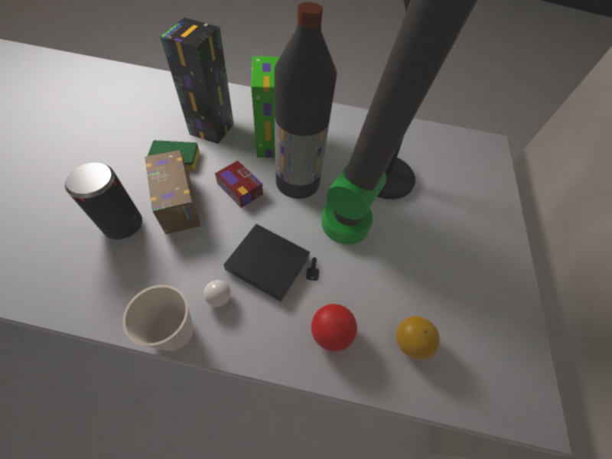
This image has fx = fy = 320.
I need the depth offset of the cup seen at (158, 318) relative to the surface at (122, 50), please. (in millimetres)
approx. -1462 mm
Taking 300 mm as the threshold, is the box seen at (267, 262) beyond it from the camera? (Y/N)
Y
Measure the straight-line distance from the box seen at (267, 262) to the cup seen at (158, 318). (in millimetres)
approx. 178 mm
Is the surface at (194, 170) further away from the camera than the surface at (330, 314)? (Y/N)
Y
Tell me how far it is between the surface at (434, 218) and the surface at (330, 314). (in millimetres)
approx. 310 mm
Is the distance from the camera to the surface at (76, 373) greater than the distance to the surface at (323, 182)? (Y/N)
Y
